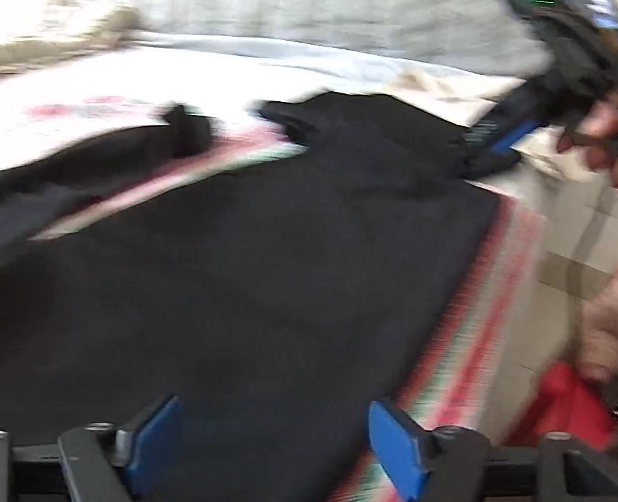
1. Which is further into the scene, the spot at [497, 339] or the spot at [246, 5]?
spot at [246, 5]
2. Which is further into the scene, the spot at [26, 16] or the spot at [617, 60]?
spot at [26, 16]
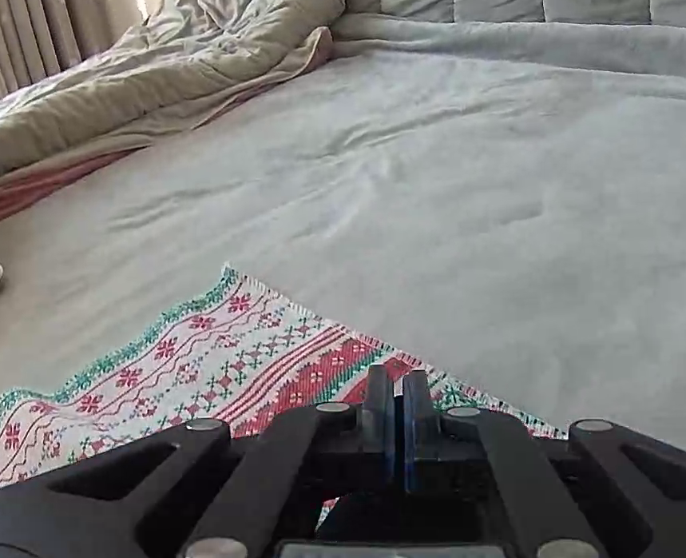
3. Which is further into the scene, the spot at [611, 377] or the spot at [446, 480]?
spot at [611, 377]
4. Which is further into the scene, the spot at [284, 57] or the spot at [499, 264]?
spot at [284, 57]
